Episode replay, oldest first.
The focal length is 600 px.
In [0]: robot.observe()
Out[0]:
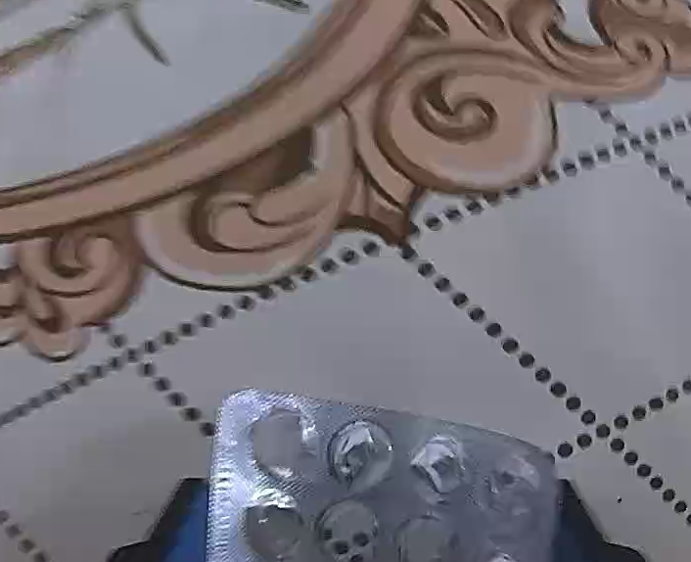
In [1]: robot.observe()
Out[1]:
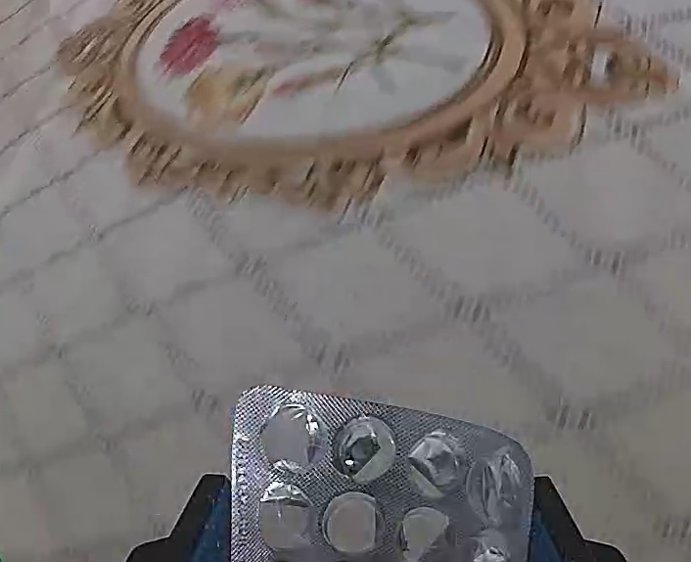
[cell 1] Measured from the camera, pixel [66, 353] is 11.6 in away.
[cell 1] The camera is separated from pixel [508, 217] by 9.7 in.
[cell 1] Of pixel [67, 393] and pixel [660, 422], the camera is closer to pixel [660, 422].
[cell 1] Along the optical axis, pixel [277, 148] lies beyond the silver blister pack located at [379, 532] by 7.3 in.
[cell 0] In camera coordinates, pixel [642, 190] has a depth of 5.1 in.
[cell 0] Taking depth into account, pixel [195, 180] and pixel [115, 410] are 2.2 in apart.
